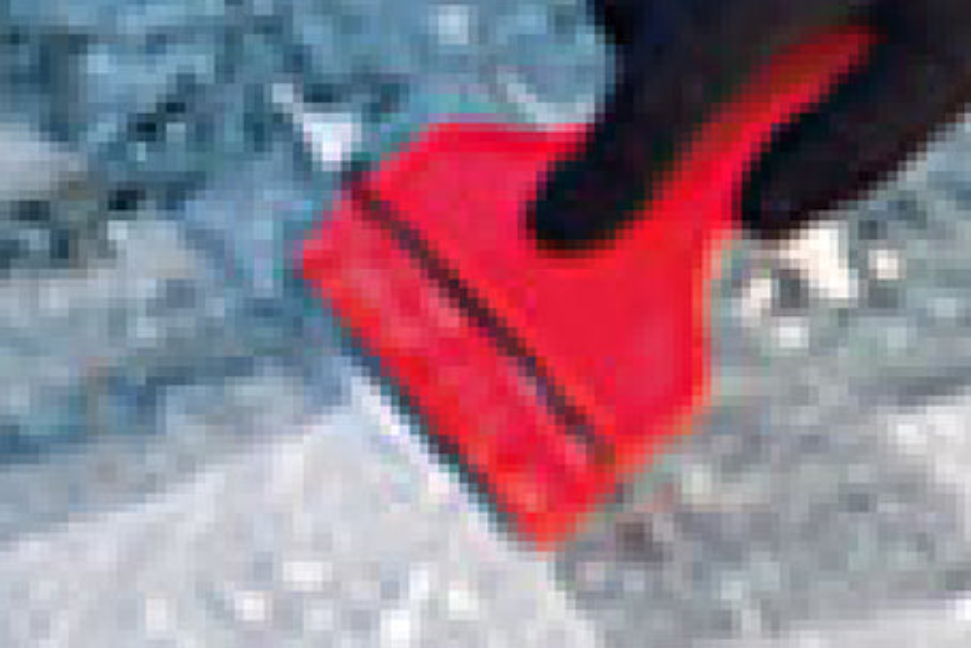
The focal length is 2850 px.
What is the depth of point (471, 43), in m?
0.775
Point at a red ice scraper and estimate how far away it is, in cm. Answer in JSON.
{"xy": [546, 313], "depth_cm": 70.6}
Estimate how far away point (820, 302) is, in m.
0.753
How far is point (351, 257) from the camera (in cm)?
71.2
